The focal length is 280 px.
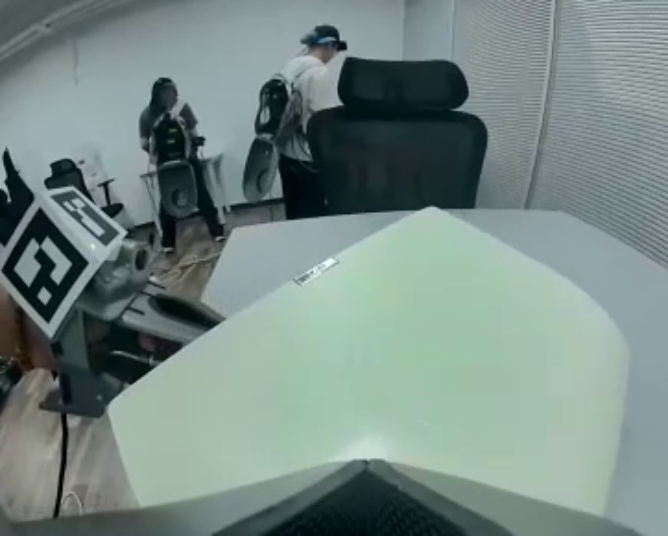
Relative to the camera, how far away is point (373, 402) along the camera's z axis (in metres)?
0.123

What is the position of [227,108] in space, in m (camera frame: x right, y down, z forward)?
(-1.182, -1.788, 2.984)

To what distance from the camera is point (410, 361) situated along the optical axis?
13.4 centimetres

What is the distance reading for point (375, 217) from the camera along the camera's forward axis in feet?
2.143

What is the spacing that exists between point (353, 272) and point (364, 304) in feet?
0.084

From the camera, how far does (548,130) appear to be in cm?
119.5

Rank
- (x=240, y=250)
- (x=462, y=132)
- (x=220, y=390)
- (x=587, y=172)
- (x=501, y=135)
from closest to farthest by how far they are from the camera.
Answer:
(x=220, y=390) < (x=240, y=250) < (x=462, y=132) < (x=587, y=172) < (x=501, y=135)

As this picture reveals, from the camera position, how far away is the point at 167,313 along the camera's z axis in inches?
8.70

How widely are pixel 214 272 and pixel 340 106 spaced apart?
55.6 cm

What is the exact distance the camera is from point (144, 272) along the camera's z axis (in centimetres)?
22.7

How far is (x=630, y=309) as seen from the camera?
0.294 metres

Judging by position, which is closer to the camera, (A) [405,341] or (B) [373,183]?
(A) [405,341]

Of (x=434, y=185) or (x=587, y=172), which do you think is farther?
(x=587, y=172)

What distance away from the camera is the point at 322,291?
16.9 cm

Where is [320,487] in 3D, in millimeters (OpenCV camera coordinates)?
(-7, 72, 76)

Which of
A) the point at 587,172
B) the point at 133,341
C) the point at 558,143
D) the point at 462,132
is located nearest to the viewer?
the point at 133,341

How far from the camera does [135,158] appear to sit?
3108mm

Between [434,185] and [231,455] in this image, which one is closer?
[231,455]

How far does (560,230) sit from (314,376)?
752 millimetres

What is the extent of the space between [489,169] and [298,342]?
2.051 m

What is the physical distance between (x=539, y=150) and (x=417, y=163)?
107.6 cm

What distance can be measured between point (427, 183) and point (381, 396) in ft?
2.514

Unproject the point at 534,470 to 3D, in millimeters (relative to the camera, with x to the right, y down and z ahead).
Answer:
(96, 94, 90)
